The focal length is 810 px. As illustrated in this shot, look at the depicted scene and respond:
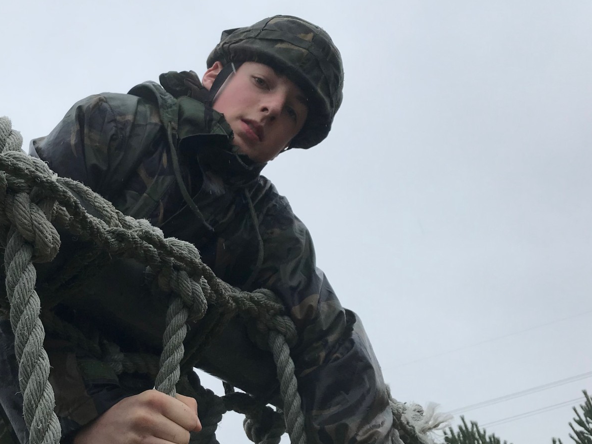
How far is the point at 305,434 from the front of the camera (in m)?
1.86

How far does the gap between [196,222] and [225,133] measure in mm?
203

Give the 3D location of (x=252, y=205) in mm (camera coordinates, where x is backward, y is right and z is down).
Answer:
(-1883, -102, -38)

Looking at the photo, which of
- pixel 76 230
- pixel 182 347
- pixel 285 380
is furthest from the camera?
pixel 285 380

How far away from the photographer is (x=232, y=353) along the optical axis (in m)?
1.86

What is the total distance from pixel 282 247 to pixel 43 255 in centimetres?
82

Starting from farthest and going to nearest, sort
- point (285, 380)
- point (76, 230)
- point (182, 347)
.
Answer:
point (285, 380)
point (182, 347)
point (76, 230)

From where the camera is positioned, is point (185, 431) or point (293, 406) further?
point (293, 406)

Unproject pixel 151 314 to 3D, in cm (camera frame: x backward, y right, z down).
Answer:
(-156, -28, 18)

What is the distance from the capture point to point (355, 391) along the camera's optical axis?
1894 millimetres

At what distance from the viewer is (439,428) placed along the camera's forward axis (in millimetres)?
2687

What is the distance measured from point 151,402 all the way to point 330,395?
662 millimetres

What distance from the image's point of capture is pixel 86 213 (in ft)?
4.12

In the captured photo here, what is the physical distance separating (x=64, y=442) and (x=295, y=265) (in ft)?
2.38

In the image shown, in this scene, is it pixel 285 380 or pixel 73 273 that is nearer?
pixel 73 273

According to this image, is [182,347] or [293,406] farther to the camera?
[293,406]

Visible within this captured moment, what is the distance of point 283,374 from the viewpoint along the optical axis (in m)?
1.85

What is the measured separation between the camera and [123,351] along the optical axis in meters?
1.65

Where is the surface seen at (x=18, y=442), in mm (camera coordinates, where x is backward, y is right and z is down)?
(-1554, -548, 436)

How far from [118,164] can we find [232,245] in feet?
1.17

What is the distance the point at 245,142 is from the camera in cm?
182

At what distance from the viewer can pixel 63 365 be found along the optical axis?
4.58ft

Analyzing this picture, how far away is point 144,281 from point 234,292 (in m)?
0.25
